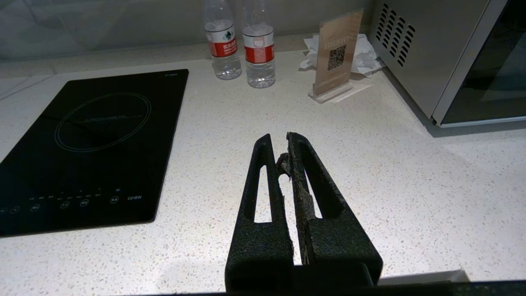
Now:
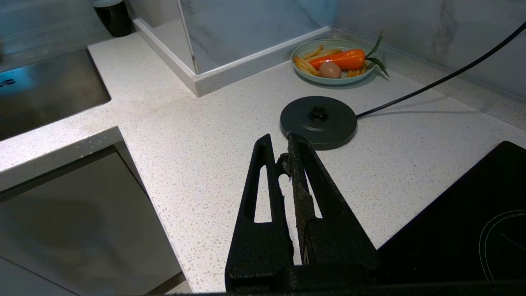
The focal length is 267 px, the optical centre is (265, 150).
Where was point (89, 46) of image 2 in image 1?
out of view
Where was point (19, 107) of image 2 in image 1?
out of view
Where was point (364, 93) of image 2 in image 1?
[243, 82]
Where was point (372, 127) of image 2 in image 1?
[246, 112]
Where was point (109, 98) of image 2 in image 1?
out of view
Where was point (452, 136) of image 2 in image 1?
[312, 109]
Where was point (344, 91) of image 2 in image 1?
[225, 83]
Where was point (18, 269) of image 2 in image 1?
out of view
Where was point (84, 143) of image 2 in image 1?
out of view
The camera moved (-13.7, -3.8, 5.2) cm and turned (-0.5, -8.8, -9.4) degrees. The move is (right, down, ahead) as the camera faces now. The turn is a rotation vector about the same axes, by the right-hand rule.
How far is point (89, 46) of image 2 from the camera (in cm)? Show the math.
In image 1: out of view, so can't triangulate
Estimated depth ≈ 80.6 cm
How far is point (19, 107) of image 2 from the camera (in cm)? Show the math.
In image 1: out of view, so can't triangulate
Estimated depth ≈ 65.9 cm
